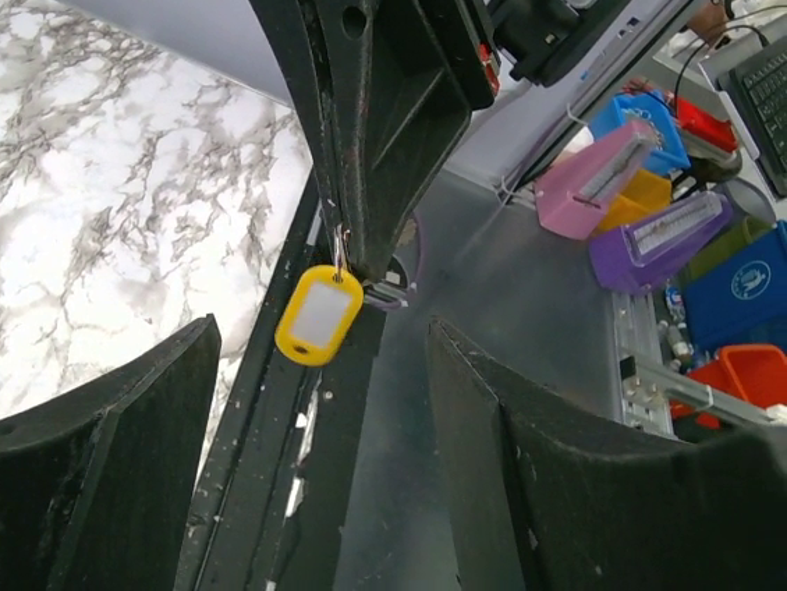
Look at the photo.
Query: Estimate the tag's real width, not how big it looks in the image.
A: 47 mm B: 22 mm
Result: B: 22 mm
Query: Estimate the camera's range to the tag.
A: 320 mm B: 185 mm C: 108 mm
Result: B: 185 mm
